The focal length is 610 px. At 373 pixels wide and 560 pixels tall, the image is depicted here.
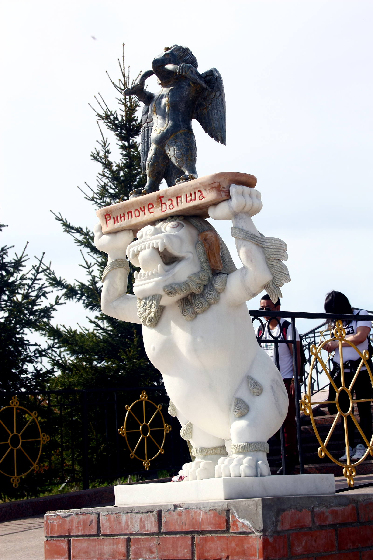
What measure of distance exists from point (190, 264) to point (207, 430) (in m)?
0.72

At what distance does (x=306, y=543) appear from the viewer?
221cm

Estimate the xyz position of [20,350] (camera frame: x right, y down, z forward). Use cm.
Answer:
(-212, 91, 779)

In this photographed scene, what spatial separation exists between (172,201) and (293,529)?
141 cm

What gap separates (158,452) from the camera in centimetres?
679

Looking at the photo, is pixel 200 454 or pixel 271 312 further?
pixel 271 312

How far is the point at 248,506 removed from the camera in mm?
2121

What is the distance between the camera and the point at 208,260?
2.66 metres

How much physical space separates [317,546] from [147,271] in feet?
4.16

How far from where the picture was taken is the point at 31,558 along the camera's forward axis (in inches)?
133

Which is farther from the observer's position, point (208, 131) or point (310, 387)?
point (310, 387)

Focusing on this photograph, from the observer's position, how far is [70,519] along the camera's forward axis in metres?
2.55

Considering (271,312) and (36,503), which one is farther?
(36,503)

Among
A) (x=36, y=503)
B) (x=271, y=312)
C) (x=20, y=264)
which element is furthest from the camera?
(x=20, y=264)

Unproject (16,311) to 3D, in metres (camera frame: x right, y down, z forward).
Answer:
(-2.20, 0.40, 7.86)

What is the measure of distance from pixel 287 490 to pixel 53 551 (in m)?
1.03

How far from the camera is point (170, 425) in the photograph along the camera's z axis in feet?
23.7

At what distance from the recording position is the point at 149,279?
261 cm

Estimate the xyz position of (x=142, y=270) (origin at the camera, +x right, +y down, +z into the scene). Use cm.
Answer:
(-20, -4, 268)

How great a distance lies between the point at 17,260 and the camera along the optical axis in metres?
8.38

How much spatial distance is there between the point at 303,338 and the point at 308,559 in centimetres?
997

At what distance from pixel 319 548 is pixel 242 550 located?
1.11 ft

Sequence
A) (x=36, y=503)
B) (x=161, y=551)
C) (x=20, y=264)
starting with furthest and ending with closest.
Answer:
1. (x=20, y=264)
2. (x=36, y=503)
3. (x=161, y=551)
